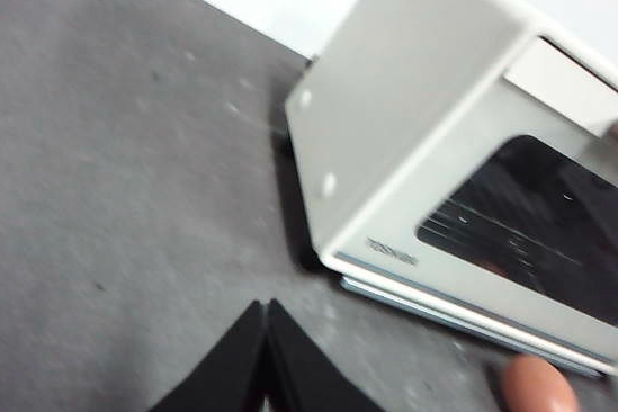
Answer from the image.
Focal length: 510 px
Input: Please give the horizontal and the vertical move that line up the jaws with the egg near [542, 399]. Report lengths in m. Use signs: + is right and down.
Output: 0.184, 0.180
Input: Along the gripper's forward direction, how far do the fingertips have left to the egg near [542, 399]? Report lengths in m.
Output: 0.169
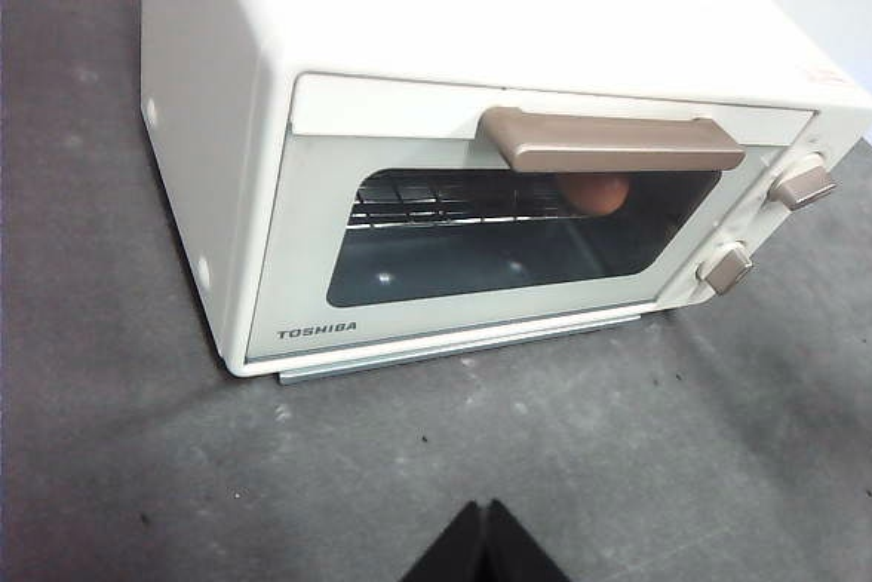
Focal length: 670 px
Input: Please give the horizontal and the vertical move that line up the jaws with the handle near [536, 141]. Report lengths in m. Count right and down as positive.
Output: 0.018, -0.058
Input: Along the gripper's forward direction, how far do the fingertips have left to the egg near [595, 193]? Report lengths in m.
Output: 0.259
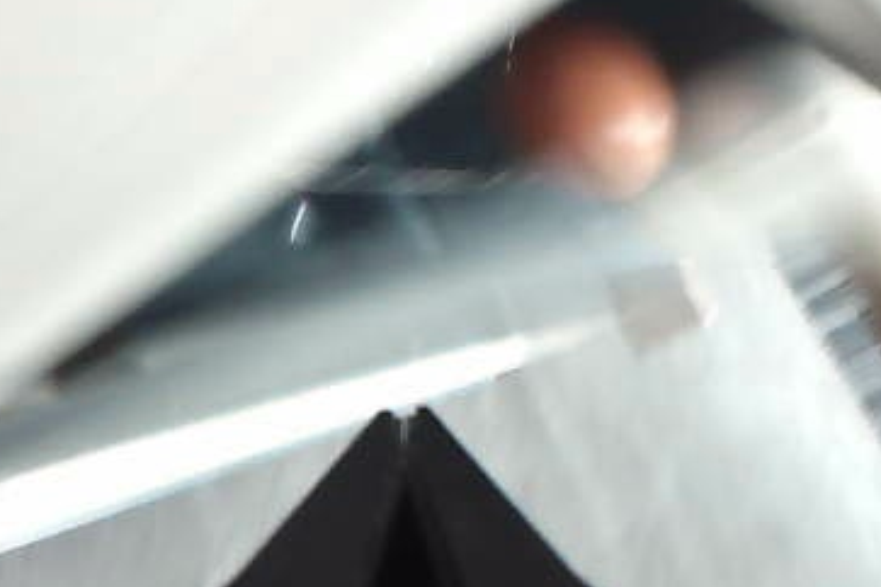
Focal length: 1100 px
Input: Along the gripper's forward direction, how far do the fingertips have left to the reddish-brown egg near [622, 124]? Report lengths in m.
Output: 0.181
